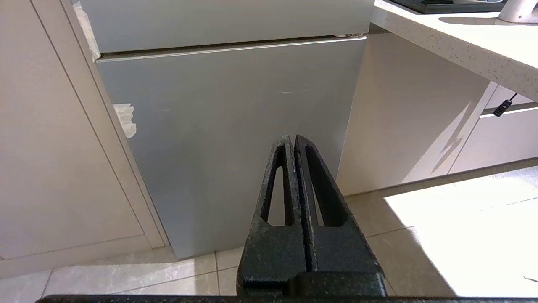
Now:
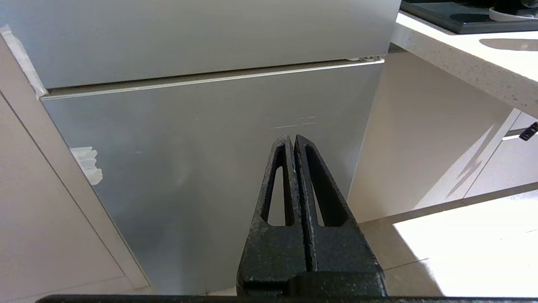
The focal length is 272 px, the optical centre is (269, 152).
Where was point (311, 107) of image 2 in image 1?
[306, 76]
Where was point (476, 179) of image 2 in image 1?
[458, 156]
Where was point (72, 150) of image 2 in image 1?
[114, 105]
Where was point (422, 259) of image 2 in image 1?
[409, 226]
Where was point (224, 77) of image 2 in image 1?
[236, 48]
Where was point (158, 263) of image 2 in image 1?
[175, 217]
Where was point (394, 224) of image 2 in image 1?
[385, 198]
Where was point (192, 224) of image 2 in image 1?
[205, 180]
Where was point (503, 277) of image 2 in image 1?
[480, 242]
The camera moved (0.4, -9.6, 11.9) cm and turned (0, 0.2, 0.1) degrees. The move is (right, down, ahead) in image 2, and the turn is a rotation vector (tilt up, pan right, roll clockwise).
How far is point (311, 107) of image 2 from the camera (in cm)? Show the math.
In image 1: (306, 76)
Lens distortion: small
With the camera's turn undone = (306, 76) rotated by (0, -0.2, -0.1) degrees = (305, 76)
Shift in y = 76 - 107 = -31 px
Pixels from centre = 76 - 152 = -76 px
Depth = (focal length × move down - pixels from centre × move ahead) / shift = (272 × (-9.6) - (-76) × 11.9) / (-31) = (-2611.2 - (-904.4)) / (-31) = -1706.8 / (-31) = 55.1 cm
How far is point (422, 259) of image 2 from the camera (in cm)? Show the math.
In image 1: (409, 226)
Lens distortion: small
With the camera's turn undone = (409, 226) rotated by (0, -0.2, -0.1) degrees = (408, 226)
Shift in y = 226 - 259 = -33 px
Pixels from centre = 226 - 152 = 74 px
Depth = (focal length × move down - pixels from centre × move ahead) / shift = (272 × (-9.6) - 74 × 11.9) / (-33) = (-2611.2 - 880.6) / (-33) = -3491.8 / (-33) = 105.8 cm
